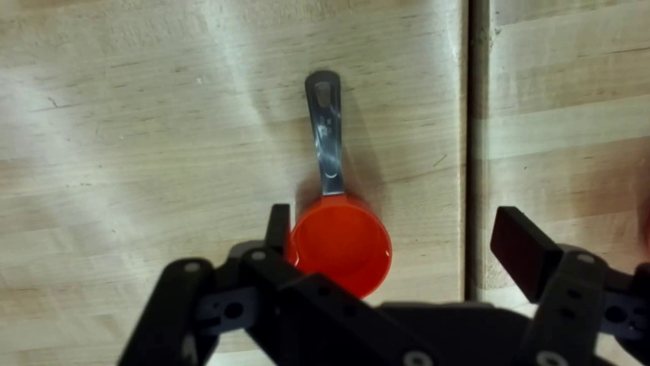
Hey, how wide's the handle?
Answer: ~16 millimetres
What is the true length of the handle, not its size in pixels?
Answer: ~71 millimetres
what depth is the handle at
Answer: ~214 millimetres
